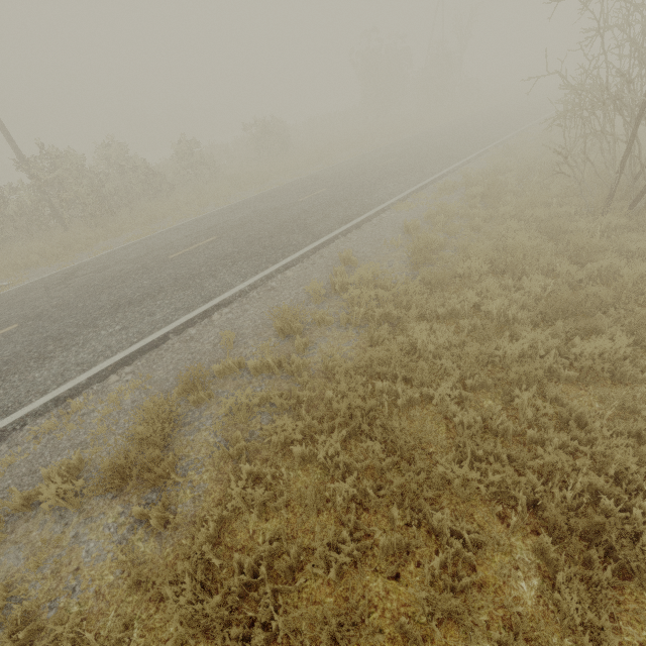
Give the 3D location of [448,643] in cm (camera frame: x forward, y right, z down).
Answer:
(285, 111, 283)

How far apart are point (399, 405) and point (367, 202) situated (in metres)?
9.41

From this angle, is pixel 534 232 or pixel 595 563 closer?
pixel 595 563

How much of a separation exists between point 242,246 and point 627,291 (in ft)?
30.2

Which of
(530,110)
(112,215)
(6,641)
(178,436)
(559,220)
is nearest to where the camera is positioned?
(6,641)

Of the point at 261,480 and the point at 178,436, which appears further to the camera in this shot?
the point at 178,436

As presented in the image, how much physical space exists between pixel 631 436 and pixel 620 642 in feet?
7.37

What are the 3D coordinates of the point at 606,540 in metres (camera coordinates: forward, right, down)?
(3.14, 2.76, 2.12)

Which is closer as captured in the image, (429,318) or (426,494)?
(426,494)

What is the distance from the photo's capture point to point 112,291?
8.80 metres

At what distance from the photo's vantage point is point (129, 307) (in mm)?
7957

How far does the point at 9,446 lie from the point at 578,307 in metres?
9.67

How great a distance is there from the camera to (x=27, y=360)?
22.0 feet

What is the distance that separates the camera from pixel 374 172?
15.6 m

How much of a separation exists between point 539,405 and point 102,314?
29.6ft

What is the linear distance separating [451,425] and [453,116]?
34559 millimetres

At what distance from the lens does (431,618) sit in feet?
9.67

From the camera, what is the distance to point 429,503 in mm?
3799

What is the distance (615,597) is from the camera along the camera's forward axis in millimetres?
2938

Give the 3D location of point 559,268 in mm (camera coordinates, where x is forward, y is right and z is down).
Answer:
(6531, 4786, -1092)

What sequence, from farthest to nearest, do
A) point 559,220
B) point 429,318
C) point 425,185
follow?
point 425,185
point 559,220
point 429,318

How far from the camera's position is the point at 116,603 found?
341 cm

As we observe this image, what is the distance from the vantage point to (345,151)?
23250mm
